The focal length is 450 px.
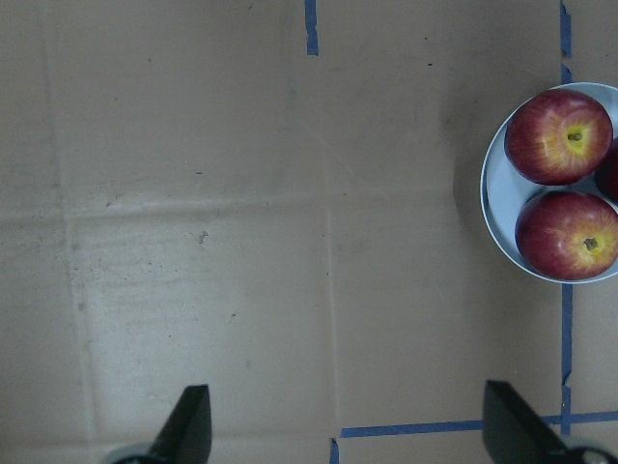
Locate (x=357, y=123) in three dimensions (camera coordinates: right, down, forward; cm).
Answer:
(4.4, -10.3, 41.8)

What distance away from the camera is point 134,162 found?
1.379ft

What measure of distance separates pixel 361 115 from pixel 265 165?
4.00 inches

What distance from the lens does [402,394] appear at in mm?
445

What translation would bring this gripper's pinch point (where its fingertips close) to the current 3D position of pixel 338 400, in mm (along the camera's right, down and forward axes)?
(16, 108, 284)

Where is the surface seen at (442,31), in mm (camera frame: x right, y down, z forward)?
(122, -185, 410)

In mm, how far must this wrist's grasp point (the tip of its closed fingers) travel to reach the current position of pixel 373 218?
280

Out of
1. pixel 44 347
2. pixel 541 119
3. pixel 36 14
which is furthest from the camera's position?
pixel 44 347

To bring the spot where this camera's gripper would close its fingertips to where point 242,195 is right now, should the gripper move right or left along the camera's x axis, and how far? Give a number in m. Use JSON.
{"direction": "left", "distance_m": 0.076}

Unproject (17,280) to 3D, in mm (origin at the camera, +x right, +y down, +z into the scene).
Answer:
(-282, 45, 430)

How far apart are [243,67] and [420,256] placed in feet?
0.797

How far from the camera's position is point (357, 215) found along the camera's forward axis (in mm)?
427

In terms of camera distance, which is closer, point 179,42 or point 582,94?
point 582,94

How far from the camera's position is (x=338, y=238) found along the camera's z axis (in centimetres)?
42.9

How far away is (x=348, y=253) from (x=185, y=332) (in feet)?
0.574

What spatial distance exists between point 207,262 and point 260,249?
0.172ft

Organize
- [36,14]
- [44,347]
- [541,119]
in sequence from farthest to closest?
[44,347], [36,14], [541,119]

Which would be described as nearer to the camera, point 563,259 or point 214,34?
point 563,259

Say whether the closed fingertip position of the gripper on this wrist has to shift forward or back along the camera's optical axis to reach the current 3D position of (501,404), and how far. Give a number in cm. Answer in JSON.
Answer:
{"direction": "back", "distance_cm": 3.0}

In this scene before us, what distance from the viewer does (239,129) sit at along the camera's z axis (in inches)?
16.46

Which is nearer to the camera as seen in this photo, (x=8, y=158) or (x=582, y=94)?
(x=582, y=94)

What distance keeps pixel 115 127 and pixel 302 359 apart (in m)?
0.283

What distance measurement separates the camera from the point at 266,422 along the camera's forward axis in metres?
0.446

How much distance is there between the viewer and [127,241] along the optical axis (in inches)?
16.82

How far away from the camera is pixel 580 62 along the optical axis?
413 millimetres

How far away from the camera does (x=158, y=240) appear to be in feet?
1.403

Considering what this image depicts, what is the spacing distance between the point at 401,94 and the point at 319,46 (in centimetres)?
8.7
